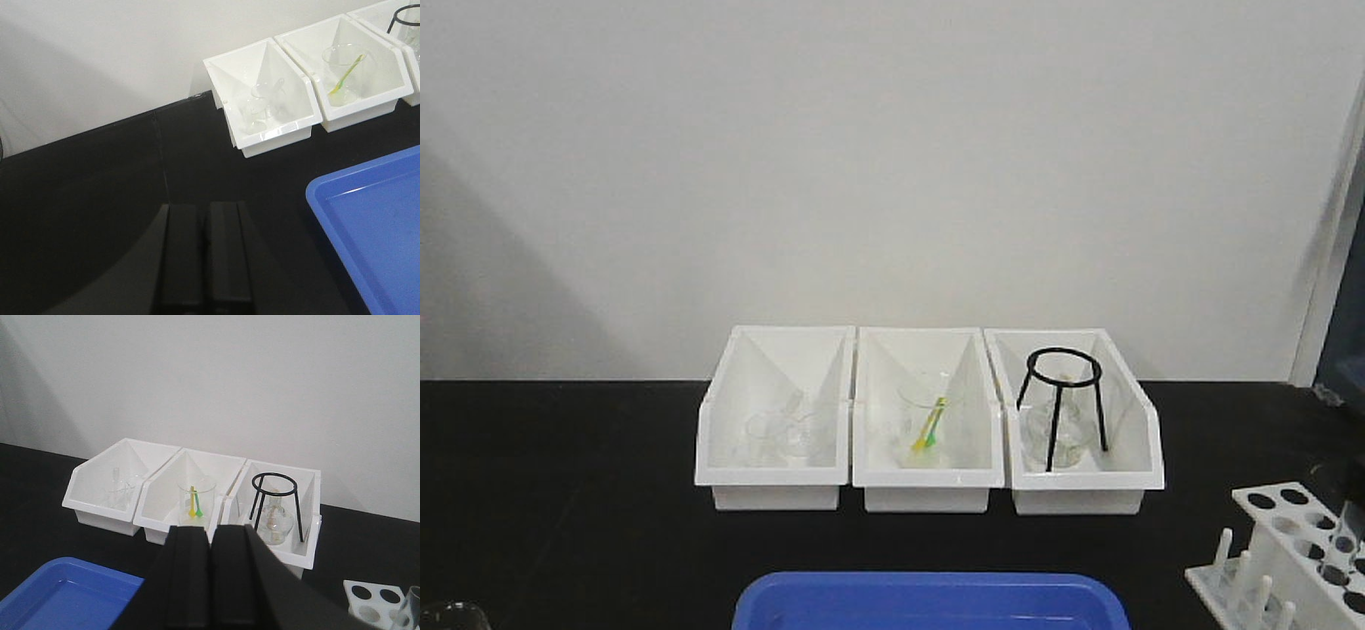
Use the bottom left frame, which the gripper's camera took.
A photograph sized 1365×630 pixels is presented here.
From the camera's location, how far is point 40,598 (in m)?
0.500

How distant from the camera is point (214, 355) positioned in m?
0.718

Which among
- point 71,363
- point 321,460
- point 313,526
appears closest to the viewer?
point 313,526

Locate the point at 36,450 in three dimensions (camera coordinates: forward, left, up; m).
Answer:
(1.002, 0.527, 0.038)

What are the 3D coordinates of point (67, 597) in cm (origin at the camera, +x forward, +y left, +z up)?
(50.7, 21.9, -20.9)

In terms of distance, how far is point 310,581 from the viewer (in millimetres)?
548

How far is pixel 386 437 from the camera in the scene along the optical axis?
2.188 feet

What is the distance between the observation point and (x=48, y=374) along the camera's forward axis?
89.1 centimetres

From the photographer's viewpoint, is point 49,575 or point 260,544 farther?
point 49,575

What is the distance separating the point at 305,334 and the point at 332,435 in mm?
218

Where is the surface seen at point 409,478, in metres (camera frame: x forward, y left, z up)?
(0.683, -0.421, -0.033)

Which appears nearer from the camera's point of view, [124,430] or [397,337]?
[397,337]

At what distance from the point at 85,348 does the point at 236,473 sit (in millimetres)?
506

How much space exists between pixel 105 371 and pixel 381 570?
752 millimetres

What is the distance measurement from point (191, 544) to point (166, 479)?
0.573 m

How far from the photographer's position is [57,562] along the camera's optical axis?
21.06 inches

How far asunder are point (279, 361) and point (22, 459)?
2.493 feet

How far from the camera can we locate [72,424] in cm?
93.4

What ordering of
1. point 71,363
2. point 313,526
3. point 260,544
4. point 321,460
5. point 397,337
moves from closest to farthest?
point 260,544 → point 313,526 → point 397,337 → point 321,460 → point 71,363

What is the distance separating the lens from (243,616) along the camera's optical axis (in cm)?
7.3

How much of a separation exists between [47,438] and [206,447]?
0.513m

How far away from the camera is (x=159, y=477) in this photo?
64.1cm
